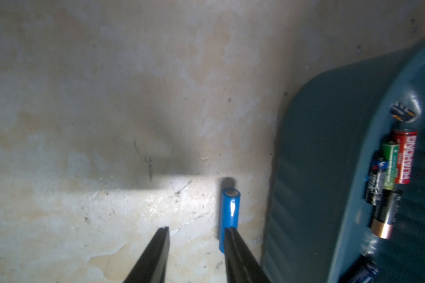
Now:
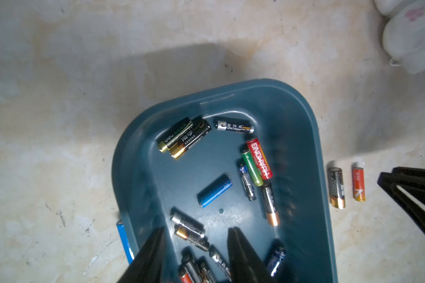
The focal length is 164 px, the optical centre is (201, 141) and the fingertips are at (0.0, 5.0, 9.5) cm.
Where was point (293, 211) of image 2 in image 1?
[423, 228]
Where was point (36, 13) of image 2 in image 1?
out of view
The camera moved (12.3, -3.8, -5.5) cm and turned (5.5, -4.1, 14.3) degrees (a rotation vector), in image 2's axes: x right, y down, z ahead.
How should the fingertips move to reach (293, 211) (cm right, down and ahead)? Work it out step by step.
In image 1: (423, 228)
Lens distortion: small
Without the rotation = (423, 228) rotated by (-5.5, 4.1, -14.3) degrees = (491, 191)
Parallax in x = 491 - 293 = 198 px
Pixels from centre = 491 - 201 = 290 px
Depth = (focal length * move right - pixels from centre * move ahead) / parallax = (164 * 12.3 - 290 * (-5.5)) / 198 = (2017.2 - (-1595)) / 198 = 3612.2 / 198 = 18.2 cm
Right of the camera ~ 10.2 cm
Down from the camera ~ 7.3 cm
Offset = (right, down, depth) - fingertips = (10.2, 7.3, 18.2) - (0.0, 5.0, 9.5) = (10.2, 2.3, 8.7) cm
Would the fingertips close on that exact spot? no
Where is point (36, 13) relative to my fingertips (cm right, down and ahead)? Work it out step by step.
In image 1: out of view, so can't triangulate
Depth ~ 15.0 cm
Right of the camera ~ -15.2 cm
Down from the camera ~ -11.1 cm
Offset = (right, down, depth) - fingertips = (-15.2, -11.1, 15.0) - (0.0, 5.0, 9.5) = (-15.2, -16.1, 5.5) cm
Would the fingertips close on that exact spot? no
